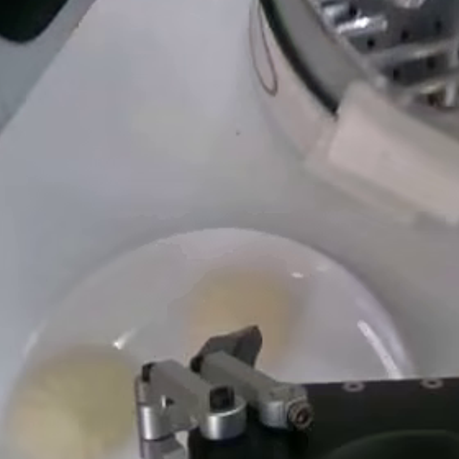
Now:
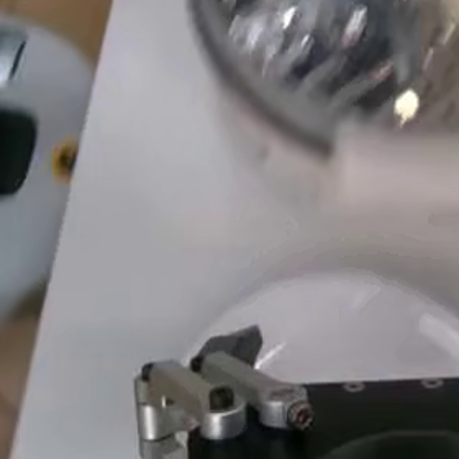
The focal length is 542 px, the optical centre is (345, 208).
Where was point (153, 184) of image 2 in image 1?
[149, 77]
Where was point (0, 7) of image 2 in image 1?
out of view
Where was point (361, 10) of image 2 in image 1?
out of view
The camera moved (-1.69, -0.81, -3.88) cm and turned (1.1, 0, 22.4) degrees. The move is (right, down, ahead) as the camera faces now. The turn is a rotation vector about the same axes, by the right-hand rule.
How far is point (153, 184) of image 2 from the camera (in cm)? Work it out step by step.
Same point in image 1: (149, 77)
Lens distortion: small
Corrected for the turn = (149, 77) rotated by (-1.1, 0, -22.4) degrees = (117, 172)
Parallax in x = 117 - 153 = -36 px
Pixels from centre = 117 - 345 = -228 px
Depth = (focal length * move right - pixels from centre * move ahead) / parallax = (542 * (-1.69) - (-228) * (-3.88)) / (-36) = (-915.98 - 884.64) / (-36) = -1800.62 / (-36) = 50.0 cm
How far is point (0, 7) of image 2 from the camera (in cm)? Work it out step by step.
Same point in image 1: out of view, so can't triangulate
Depth: about 126.6 cm
